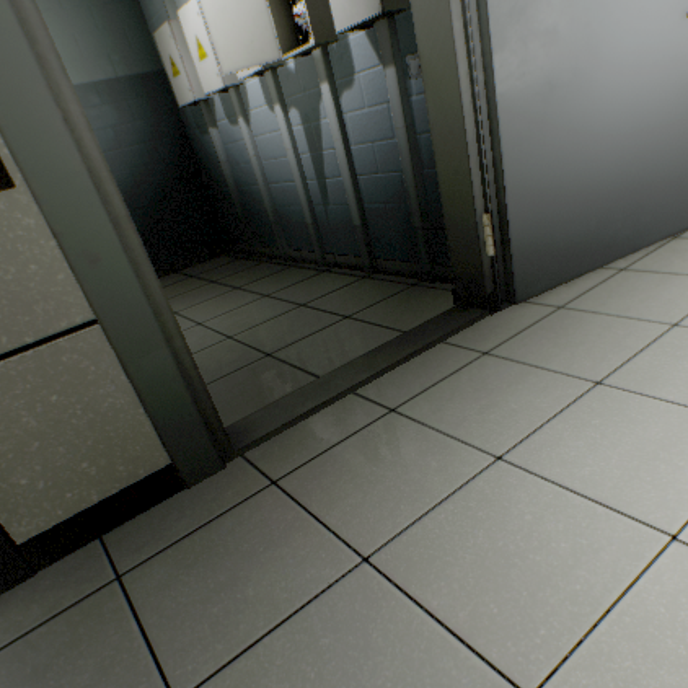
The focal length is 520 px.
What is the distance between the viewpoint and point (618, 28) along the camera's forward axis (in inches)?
88.1

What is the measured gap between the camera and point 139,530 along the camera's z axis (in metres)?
1.60

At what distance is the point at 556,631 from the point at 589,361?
113 centimetres

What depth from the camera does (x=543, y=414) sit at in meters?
1.60

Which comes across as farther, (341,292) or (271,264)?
(271,264)

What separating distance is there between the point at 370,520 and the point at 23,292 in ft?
3.55

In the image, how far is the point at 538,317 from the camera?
229cm

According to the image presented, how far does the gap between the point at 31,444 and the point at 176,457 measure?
0.39 meters

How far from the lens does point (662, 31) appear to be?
233 cm

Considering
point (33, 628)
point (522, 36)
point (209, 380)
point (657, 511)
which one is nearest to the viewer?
point (657, 511)

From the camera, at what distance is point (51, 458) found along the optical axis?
1530 millimetres

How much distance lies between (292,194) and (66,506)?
300cm

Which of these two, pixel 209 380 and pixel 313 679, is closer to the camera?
pixel 313 679

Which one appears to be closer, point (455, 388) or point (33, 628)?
point (33, 628)

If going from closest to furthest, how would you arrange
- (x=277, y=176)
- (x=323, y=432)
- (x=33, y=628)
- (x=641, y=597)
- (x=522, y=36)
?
1. (x=641, y=597)
2. (x=33, y=628)
3. (x=323, y=432)
4. (x=522, y=36)
5. (x=277, y=176)

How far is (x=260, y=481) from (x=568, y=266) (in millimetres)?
1745

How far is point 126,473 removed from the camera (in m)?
1.65

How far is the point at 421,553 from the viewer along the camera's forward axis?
3.96 feet

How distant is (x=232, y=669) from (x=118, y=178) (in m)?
4.77

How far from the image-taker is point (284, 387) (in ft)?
7.50

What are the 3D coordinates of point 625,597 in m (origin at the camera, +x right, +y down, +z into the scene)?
(0.57, 0.51, 0.95)

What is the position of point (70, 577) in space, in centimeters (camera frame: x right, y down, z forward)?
(-78, 67, 147)

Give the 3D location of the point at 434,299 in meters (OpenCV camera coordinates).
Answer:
(0.49, -0.23, 2.83)
